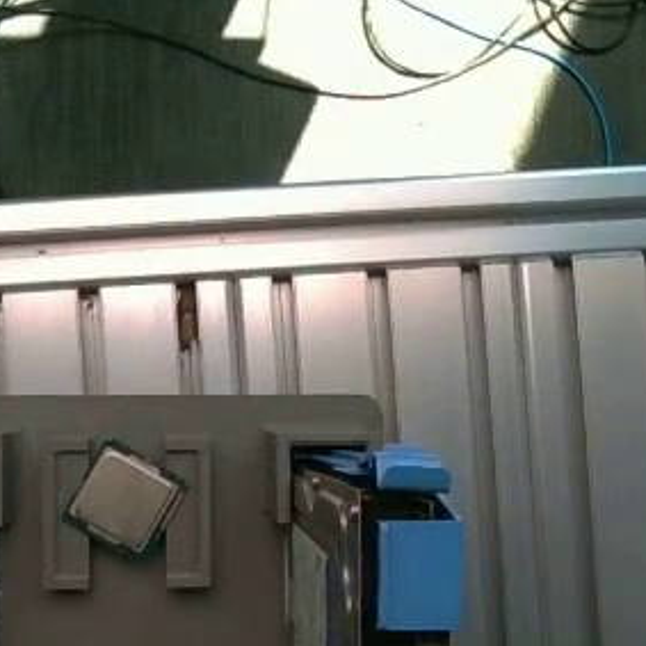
true width of the small chip at <126, 503>:
36 mm
